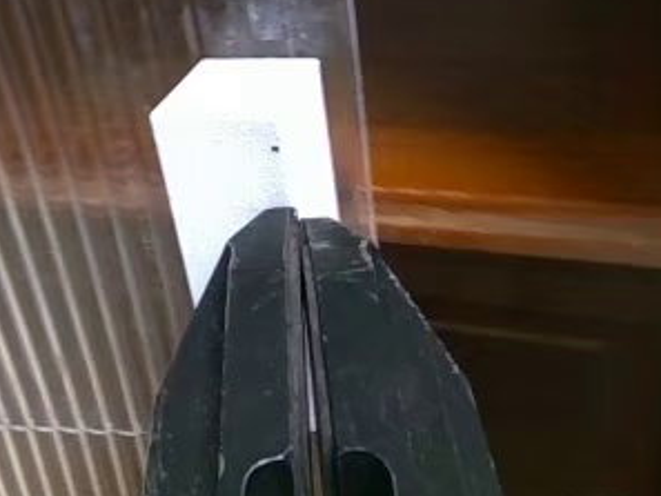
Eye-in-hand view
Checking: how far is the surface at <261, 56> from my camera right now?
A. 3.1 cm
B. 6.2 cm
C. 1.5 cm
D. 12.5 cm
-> D
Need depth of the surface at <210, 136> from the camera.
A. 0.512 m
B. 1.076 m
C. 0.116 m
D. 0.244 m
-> C
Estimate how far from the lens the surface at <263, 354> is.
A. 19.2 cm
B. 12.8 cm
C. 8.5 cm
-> C
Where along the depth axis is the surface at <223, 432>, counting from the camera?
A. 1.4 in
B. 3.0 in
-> B
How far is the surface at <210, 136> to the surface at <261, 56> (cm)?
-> 1.7 cm
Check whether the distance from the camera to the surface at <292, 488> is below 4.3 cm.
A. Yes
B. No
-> B
